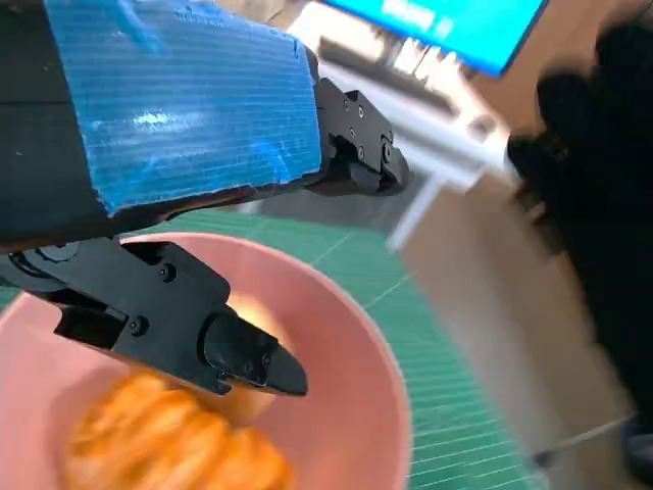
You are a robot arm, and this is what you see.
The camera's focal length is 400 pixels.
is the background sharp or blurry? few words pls Blurry, looks like motion blur
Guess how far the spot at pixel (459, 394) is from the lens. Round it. 0.37 m.
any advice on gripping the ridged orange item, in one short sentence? Close slowly with light force, since it looks soft and could get squashed.
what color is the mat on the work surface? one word Green
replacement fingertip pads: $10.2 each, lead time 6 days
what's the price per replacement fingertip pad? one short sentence Each replacement fingertip pad costs $10.2.
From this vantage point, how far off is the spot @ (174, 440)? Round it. 0.19 m.
